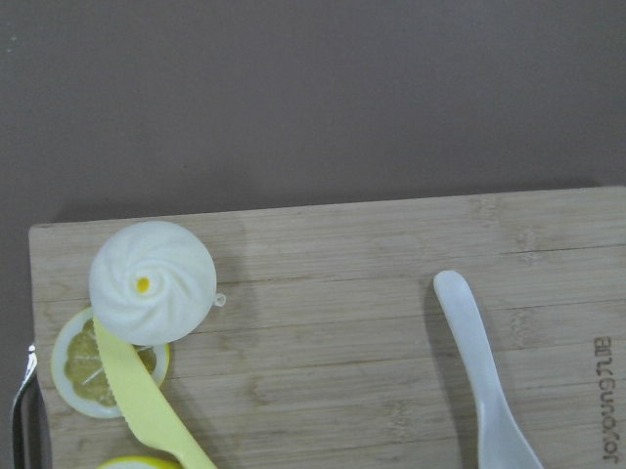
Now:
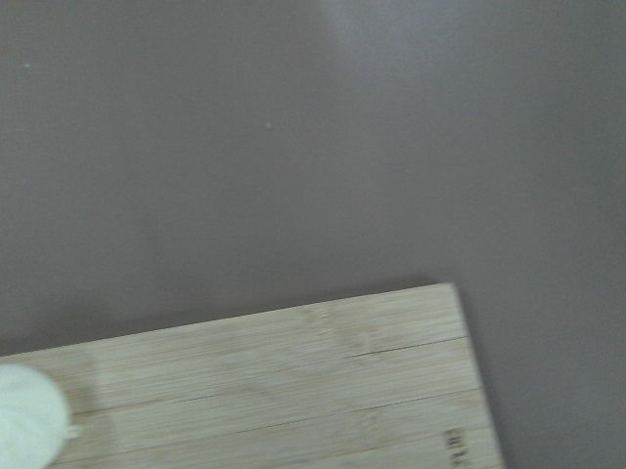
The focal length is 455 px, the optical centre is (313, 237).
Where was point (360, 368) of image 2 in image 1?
[519, 266]
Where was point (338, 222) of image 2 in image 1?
[506, 108]
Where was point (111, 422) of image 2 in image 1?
[257, 295]
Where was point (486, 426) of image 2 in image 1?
out of view
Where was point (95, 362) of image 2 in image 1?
[242, 230]
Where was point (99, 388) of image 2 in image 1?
[245, 258]
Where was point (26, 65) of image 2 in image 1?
out of view
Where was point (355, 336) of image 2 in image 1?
[518, 232]
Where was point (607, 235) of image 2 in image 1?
out of view
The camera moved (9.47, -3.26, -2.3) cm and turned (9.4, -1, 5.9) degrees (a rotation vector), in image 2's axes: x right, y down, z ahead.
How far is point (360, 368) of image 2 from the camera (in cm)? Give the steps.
Same point in image 1: (519, 266)
Lens distortion: small
Without the rotation = (519, 266) rotated by (-9.4, 1, -5.9) degrees = (539, 320)
Shift in x = 539 - 360 = 179 px
Pixels from centre = 539 - 313 = 226 px
Depth = (focal length * move right - pixels from centre * move ahead) / shift = (455 * 9.47 - 226 * (-2.3)) / 179 = (4308.85 - (-519.8)) / 179 = 4828.65 / 179 = 27.0 cm
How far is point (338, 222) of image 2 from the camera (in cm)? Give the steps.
Same point in image 1: (506, 108)
Lens distortion: small
Without the rotation = (506, 108) rotated by (-9.4, 1, -5.9) degrees = (498, 166)
Shift in x = 498 - 338 = 160 px
Pixels from centre = 498 - 313 = 185 px
Depth = (focal length * move right - pixels from centre * move ahead) / shift = (455 * 9.47 - 185 * (-2.3)) / 160 = (4308.85 - (-425.5)) / 160 = 4734.35 / 160 = 29.6 cm
